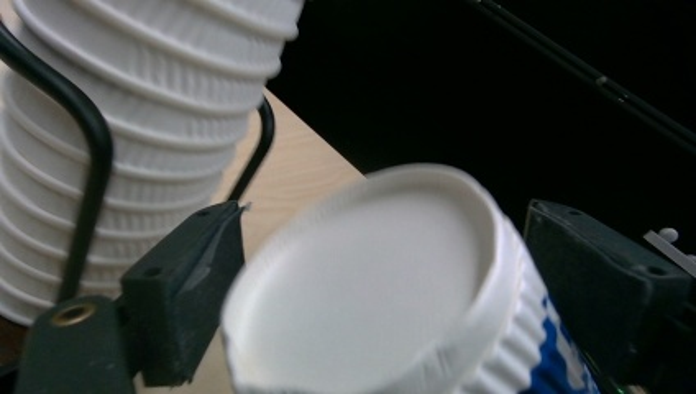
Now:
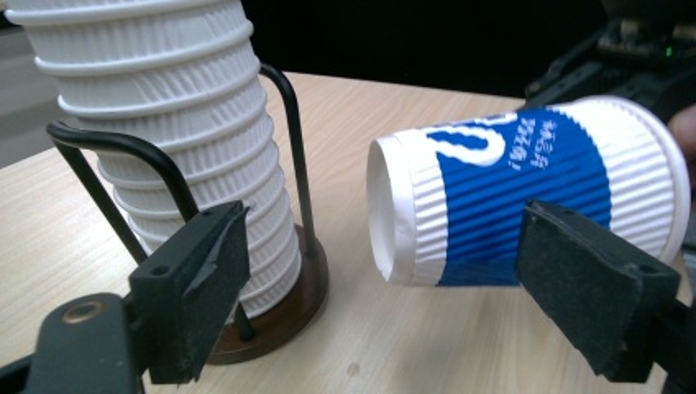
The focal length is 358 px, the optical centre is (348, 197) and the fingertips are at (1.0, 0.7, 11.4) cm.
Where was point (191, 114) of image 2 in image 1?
[168, 111]
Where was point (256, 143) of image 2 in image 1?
[209, 169]
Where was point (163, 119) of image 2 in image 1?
[134, 99]
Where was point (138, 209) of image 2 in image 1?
[22, 158]
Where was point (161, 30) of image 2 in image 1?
[201, 25]
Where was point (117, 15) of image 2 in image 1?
out of view
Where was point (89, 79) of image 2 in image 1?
[79, 9]
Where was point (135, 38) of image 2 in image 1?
[169, 14]
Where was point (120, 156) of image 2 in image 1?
[48, 99]
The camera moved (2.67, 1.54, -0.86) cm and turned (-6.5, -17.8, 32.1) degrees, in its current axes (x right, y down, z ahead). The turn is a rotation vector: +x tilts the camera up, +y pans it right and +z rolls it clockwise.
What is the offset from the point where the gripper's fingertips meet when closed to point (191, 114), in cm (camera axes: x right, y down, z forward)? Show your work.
Match in image 1: (168, 111)
Lens distortion: small
Without the rotation = (168, 111) rotated by (6.5, 17.8, -32.1) degrees = (259, 152)
Parallax in x = 259 − 191 = 68 px
Pixels from centre = 259 − 348 = -89 px
Depth = (focal length × move right − pixels from centre × move ahead) / parallax = (358 × 2.67 − (-89) × (-0.86)) / 68 = (955.86 − 76.54) / 68 = 879.32 / 68 = 12.9 cm
Right of the camera = (x − centre x) × depth / focal length = (191 − 348) × 12.9 / 358 = -5.7 cm
Down from the camera = (y − centre y) × depth / focal length = (114 − 197) × 12.9 / 358 = -3.0 cm
From the fingertips = (right, down, depth) − fingertips = (-5.7, -3.0, 12.9) − (1.0, 0.7, 11.4) = (-6.7, -3.7, 1.5) cm
Would closing now pinch that exact spot? no
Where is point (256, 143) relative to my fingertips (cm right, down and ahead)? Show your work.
Match in image 1: (209, 169)
Lens distortion: small
Without the rotation = (209, 169) rotated by (6.5, 17.8, -32.1) degrees = (316, 177)
Parallax in x = 316 − 256 = 60 px
Pixels from centre = 316 − 348 = -32 px
Depth = (focal length × move right − pixels from centre × move ahead) / parallax = (358 × 2.67 − (-32) × (-0.86)) / 60 = (955.86 − 27.52) / 60 = 928.34 / 60 = 15.5 cm
Right of the camera = (x − centre x) × depth / focal length = (256 − 348) × 15.5 / 358 = -4.0 cm
Down from the camera = (y − centre y) × depth / focal length = (143 − 197) × 15.5 / 358 = -2.3 cm
From the fingertips = (right, down, depth) − fingertips = (-4.0, -2.3, 15.5) − (1.0, 0.7, 11.4) = (-5.0, -3.0, 4.1) cm
Would closing now pinch that exact spot? no
